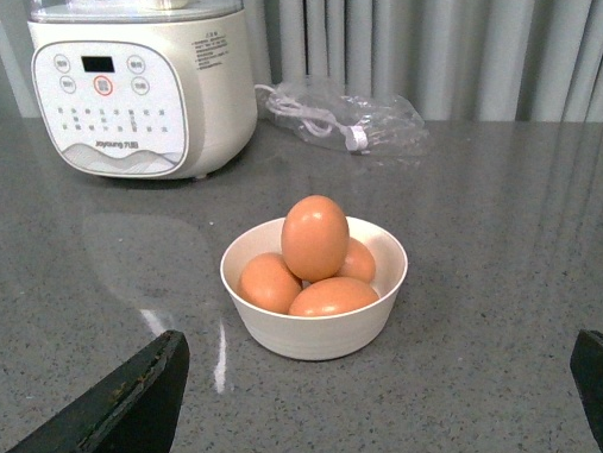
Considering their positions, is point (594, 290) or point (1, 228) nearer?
point (594, 290)

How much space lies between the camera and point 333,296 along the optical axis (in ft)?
0.900

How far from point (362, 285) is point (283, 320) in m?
0.056

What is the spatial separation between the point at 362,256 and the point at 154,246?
7.61 inches

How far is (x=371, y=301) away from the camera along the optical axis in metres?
0.278

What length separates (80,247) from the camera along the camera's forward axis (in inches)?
16.57

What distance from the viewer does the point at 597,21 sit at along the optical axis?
0.621 metres

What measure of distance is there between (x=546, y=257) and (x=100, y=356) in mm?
340

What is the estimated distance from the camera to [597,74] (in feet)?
2.177

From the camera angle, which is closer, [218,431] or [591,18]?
[218,431]

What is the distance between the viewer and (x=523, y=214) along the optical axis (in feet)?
1.450

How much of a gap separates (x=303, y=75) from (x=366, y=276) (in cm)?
46.1

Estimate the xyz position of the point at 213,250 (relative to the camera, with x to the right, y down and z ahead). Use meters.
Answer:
(-0.074, 0.021, 0.408)

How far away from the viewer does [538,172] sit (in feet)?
1.725

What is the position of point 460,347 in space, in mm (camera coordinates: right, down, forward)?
(101, 77, 292)

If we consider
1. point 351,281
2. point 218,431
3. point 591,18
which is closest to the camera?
point 218,431

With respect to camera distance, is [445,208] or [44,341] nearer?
[44,341]

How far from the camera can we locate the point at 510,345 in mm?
292

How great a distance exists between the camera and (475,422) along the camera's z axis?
244mm

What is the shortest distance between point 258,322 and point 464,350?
0.130 meters

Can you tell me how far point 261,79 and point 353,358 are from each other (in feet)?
1.719

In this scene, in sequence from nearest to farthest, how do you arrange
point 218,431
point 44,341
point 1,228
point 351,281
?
point 218,431 < point 351,281 < point 44,341 < point 1,228

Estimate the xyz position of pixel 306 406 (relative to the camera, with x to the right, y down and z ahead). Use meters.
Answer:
(0.003, 0.100, 0.261)
